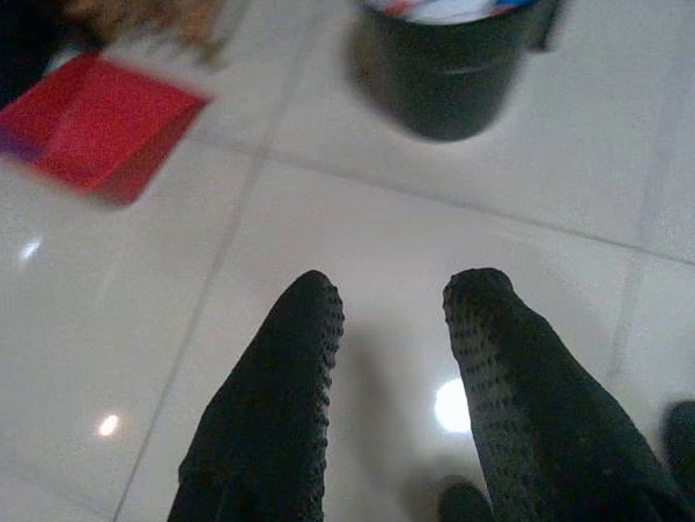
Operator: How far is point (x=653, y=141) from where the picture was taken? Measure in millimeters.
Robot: 657 mm
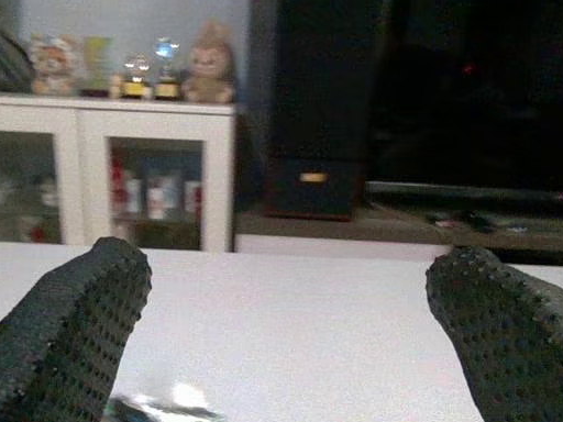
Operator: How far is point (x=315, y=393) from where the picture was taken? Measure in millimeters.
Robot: 340 mm
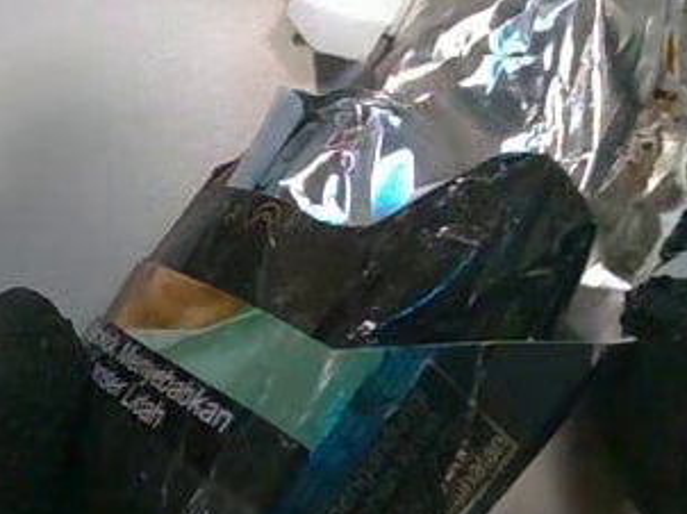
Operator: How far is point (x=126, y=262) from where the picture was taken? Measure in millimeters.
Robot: 97 mm
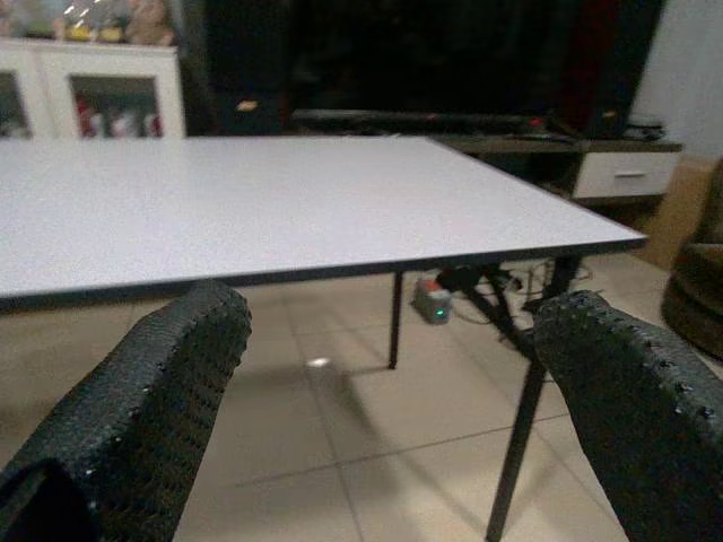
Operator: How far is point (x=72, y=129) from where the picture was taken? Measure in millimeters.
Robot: 1269 mm
